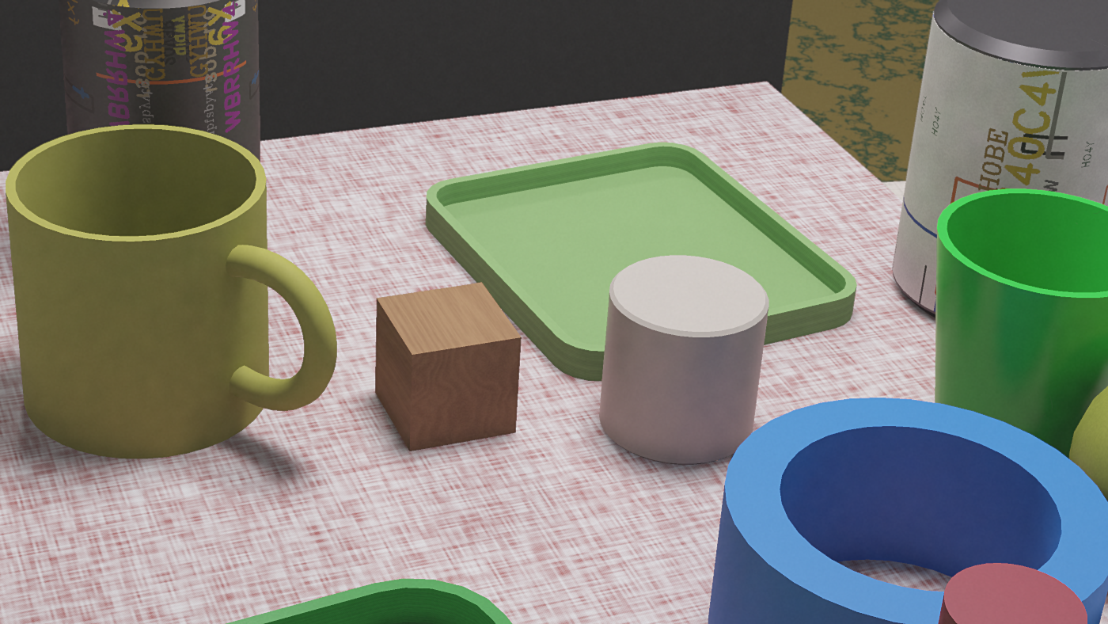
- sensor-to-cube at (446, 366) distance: 63.5 cm.
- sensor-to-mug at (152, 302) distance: 60.7 cm.
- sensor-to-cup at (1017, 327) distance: 61.4 cm.
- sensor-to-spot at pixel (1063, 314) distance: 60.7 cm.
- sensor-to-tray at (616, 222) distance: 78.1 cm.
